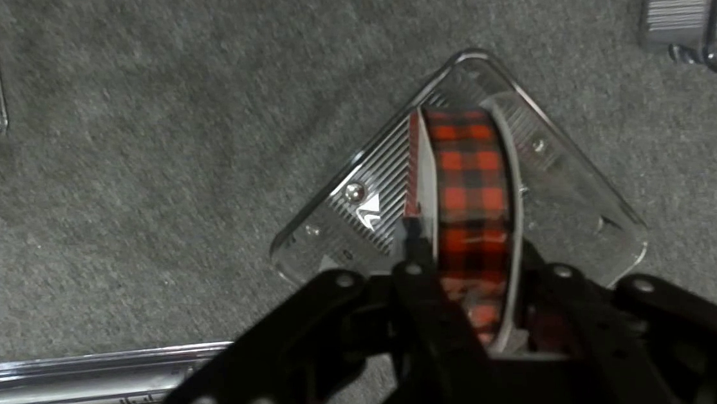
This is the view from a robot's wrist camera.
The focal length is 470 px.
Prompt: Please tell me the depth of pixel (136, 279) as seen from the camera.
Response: Approximately 24.8 cm

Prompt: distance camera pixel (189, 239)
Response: Approximately 24.2 cm

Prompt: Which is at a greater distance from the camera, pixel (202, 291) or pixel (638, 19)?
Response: Pixel (202, 291)

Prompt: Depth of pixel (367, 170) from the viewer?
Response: Approximately 23.1 cm

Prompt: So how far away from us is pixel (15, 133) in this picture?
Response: Approximately 22.3 cm

